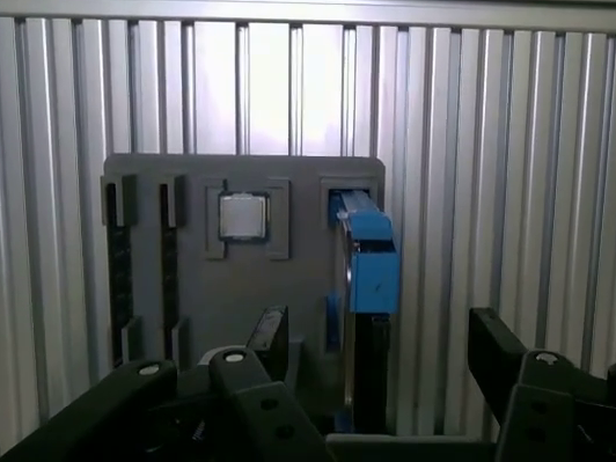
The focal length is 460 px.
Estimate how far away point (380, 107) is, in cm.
34.0
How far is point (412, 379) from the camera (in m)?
0.367
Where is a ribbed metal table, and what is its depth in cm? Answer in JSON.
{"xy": [552, 173], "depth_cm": 35.7}
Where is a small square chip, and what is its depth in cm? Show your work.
Position in the image: (242, 217)
Opposite edges: (243, 193), (243, 240)
Span in the image = 240 − 193 = 47 px
Real span ≈ 3.4 cm
Distance = focal length × real span / span in the image = 460 × 3.4 / 47 = 33.3 cm
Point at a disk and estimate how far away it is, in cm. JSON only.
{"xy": [366, 269], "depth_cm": 19.2}
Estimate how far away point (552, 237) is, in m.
0.359
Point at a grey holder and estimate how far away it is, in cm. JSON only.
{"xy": [242, 301], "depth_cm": 34.6}
